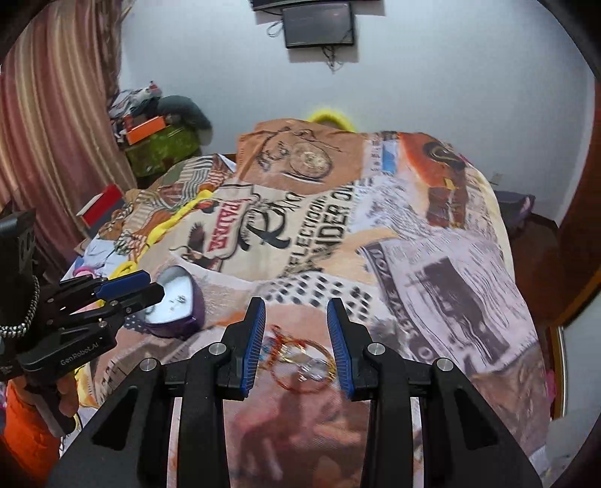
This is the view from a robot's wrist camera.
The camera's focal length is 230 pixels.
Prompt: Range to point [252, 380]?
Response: I'd estimate 7.3cm.

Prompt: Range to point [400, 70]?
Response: I'd estimate 90.8cm.

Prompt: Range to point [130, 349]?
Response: I'd estimate 23.9cm.

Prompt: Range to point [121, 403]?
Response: I'd estimate 4.3cm.

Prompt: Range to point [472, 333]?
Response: I'd estimate 19.9cm.

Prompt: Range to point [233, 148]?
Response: I'd estimate 163.2cm.

